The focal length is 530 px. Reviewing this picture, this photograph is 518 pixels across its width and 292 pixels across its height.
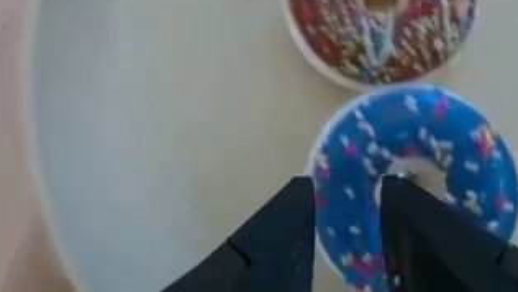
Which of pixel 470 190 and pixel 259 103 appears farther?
pixel 259 103

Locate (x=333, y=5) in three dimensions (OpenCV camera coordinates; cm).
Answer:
(1.7, -3.2, 11.9)

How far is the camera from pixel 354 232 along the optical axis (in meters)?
0.117

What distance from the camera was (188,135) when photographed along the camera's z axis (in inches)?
6.31

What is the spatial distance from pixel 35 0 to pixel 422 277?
14.9 centimetres

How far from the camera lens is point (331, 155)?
0.119 meters

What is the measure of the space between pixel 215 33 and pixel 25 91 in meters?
0.060

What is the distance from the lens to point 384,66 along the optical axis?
0.120 metres

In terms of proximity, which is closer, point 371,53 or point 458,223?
point 458,223

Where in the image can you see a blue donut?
(416, 182)

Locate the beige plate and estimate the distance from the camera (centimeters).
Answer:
(165, 136), 15.9 centimeters

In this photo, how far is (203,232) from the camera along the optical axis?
0.156 meters

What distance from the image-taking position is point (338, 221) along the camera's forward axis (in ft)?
0.386

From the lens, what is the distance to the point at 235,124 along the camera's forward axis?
0.161 metres

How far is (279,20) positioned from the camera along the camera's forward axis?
16.5 cm

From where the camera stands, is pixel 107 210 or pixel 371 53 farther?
pixel 107 210

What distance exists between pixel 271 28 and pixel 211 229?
0.209 feet

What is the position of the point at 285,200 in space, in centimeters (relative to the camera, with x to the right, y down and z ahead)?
(0.5, 0.9, 9.1)

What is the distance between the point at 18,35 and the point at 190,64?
0.059 metres
